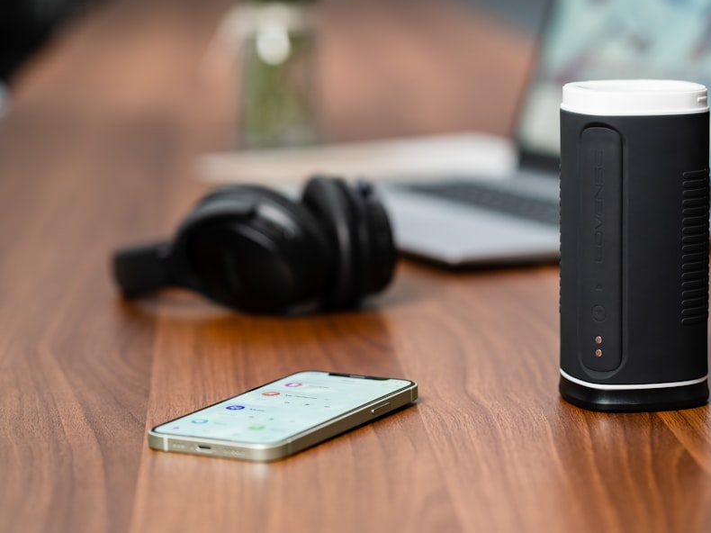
Input: What distance is the glass vase located at (278, 76) from the camera at? [m] Tell me briefly.
Output: 1.89 m from the camera.
Input: Which sits closer to the camera, the smartphone located at (284, 417) or the headphone ear cup located at (254, 249), in this frame? Answer in a sentence.
Output: Pretty sure it's the smartphone.
Input: In this image, is the laptop keyboard located at (493, 200) over 1 m away from the camera?
Output: Yes
Input: Can you tell how far the black over-ear headphone located at (272, 249) is from the camera? [m] Tell me briefly.
Output: Estimated at 1.23 m.
Input: Which one is closer to the lens, the spot at pixel (365, 314) or the spot at pixel (290, 406), in this image? Answer in a sentence.
Output: The nearer one is the spot at pixel (290, 406).
Input: In this image, is the spot at pixel (391, 360) over 2.5 m away from the camera?
Output: No
